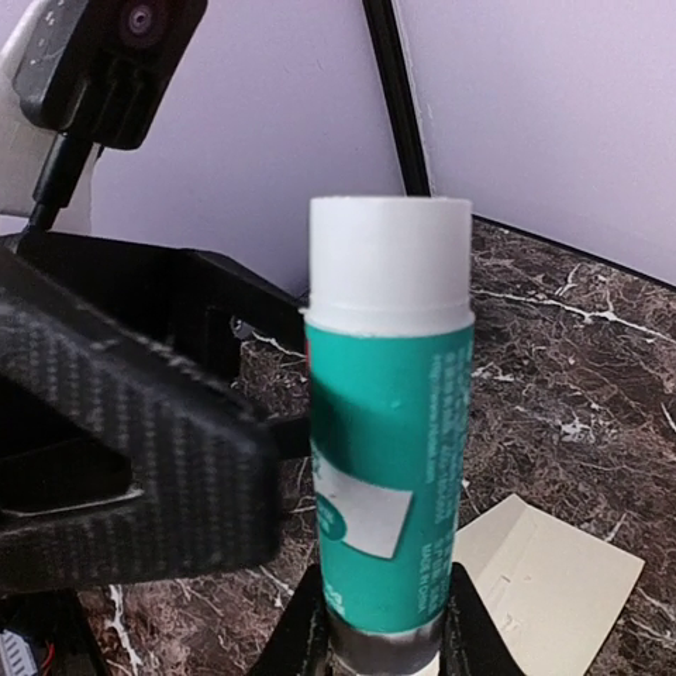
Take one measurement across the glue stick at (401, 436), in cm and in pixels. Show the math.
Physical span ≈ 2.1 cm
Opposite edges: (311, 436), (465, 436)
Span in pixels = 465 − 311 = 154 px
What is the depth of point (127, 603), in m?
0.362
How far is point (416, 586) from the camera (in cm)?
6.9
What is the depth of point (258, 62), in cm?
51.4
